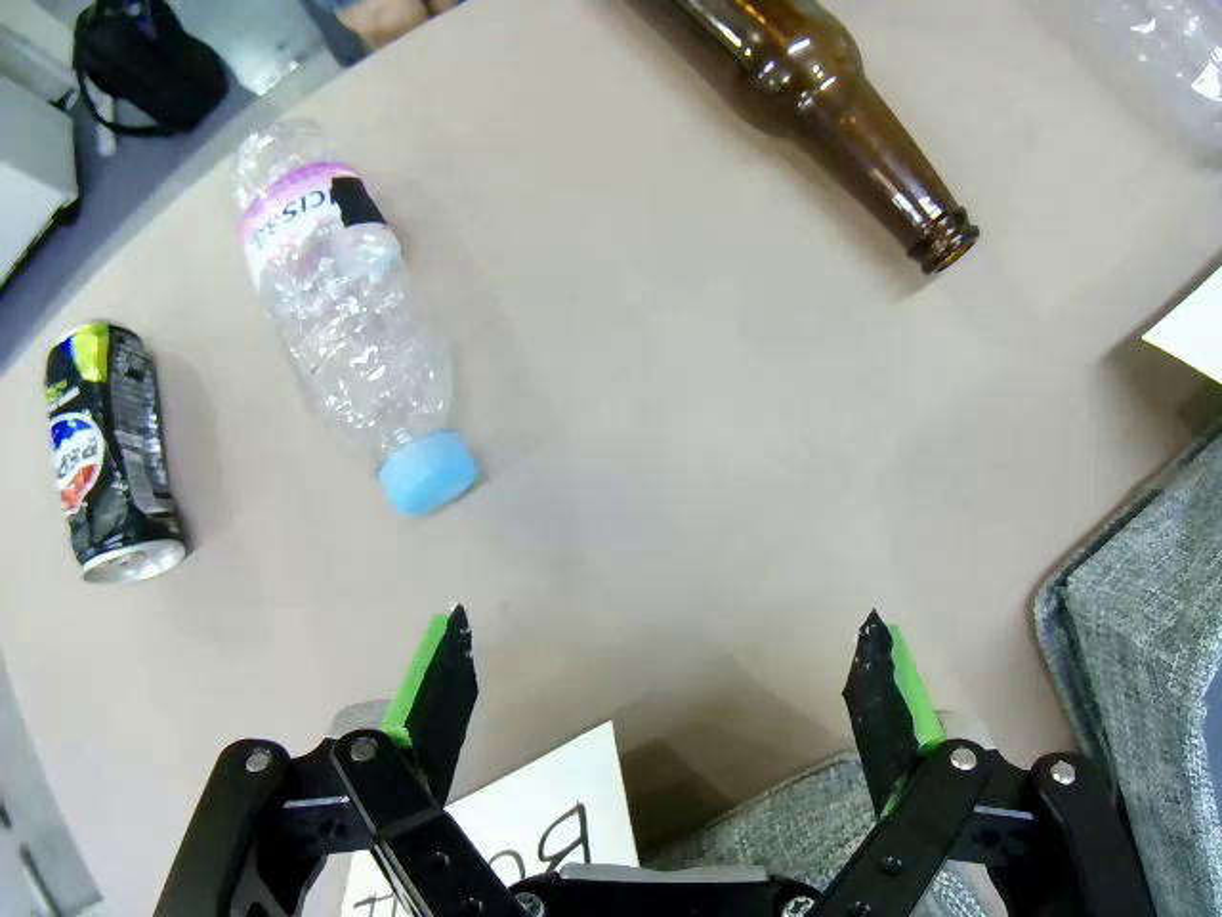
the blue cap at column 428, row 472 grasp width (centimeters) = 3
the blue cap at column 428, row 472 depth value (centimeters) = 22
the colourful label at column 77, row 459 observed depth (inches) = 9
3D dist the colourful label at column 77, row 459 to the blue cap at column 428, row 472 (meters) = 0.17
